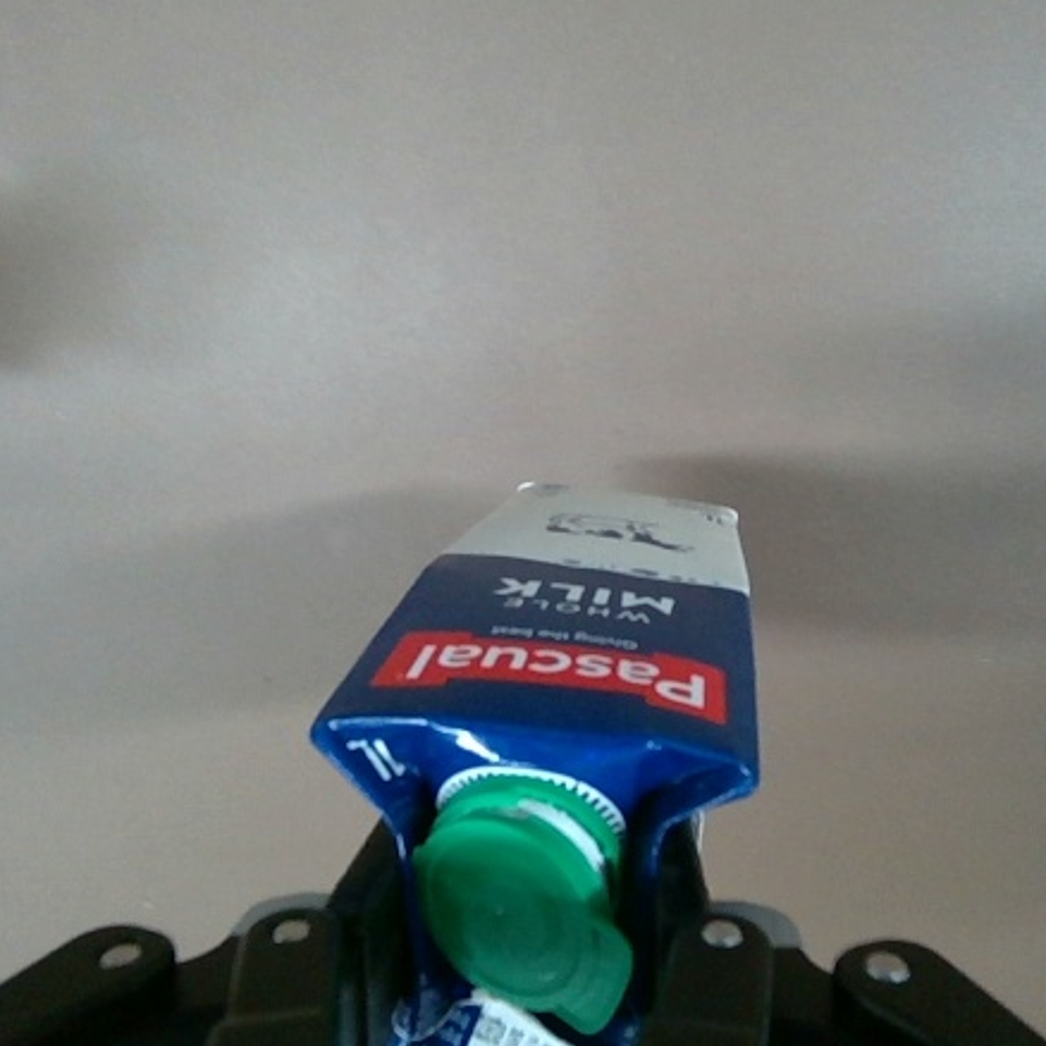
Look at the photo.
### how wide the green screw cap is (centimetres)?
3

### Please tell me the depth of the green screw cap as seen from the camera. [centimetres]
12

